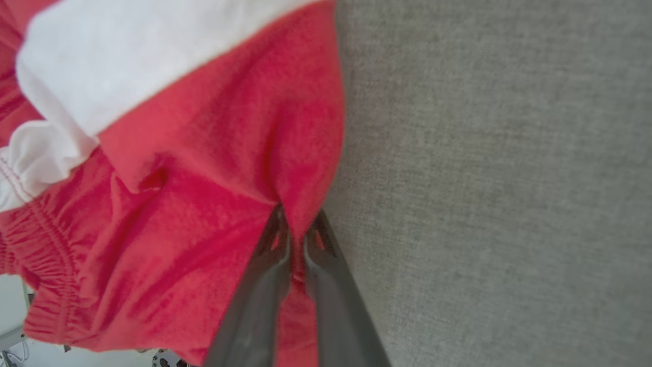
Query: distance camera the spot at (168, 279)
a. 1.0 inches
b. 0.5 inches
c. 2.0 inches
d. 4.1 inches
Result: d
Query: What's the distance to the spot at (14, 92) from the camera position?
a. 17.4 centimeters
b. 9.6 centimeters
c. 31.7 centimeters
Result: b
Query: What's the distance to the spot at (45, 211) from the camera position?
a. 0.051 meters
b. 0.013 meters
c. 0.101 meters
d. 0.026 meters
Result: c
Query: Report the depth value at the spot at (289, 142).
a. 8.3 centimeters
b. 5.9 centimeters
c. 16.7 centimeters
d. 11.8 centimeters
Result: a
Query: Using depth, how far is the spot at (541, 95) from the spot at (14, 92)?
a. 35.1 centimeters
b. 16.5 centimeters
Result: b
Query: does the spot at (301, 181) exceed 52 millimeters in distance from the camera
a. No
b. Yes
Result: b
